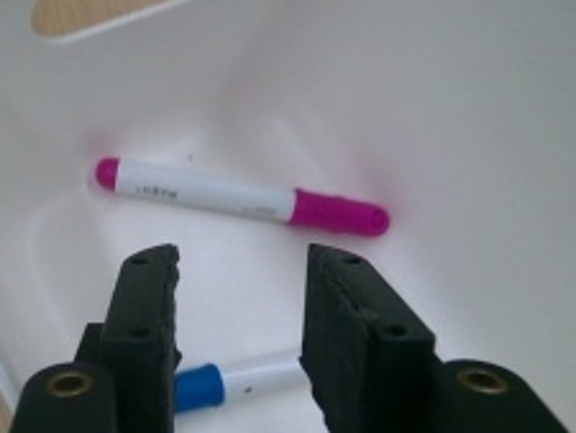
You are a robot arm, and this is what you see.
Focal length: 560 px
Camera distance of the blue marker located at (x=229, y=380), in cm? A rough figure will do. ~23 centimeters
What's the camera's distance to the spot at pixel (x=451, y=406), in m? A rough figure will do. ~0.07 meters
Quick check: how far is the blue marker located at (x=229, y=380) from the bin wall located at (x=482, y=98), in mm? ~145 millimeters
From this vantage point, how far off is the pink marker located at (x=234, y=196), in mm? ~252 millimeters
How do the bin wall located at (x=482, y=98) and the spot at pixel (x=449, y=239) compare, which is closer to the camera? the bin wall located at (x=482, y=98)
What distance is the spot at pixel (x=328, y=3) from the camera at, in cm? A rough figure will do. ~23 centimeters
